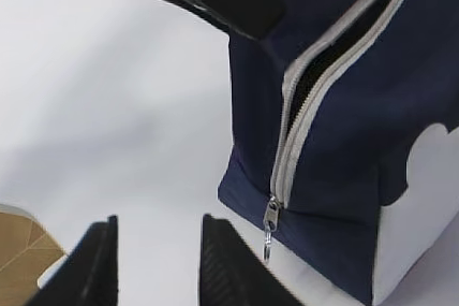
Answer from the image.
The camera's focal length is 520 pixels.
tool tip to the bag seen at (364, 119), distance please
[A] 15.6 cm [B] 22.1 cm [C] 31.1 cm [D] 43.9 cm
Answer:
A
